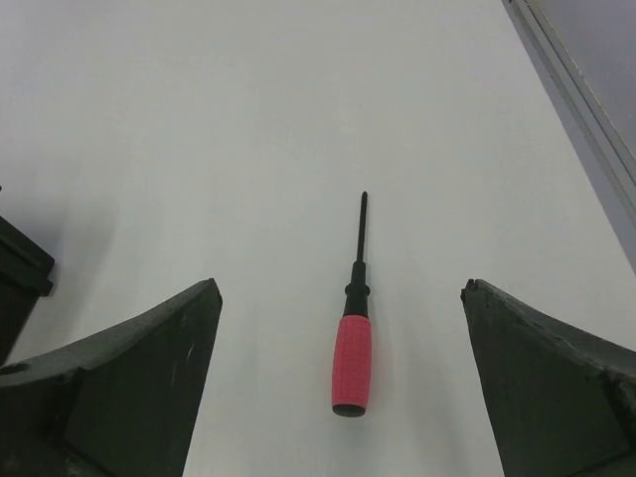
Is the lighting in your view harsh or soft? The lighting is soft and even, with only faint shadows.
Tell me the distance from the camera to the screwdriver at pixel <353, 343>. 25.5cm
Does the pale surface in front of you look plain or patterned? Plain
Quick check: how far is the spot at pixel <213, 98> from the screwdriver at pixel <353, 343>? 26.9cm
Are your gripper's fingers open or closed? Open
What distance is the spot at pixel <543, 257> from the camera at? 29.4cm
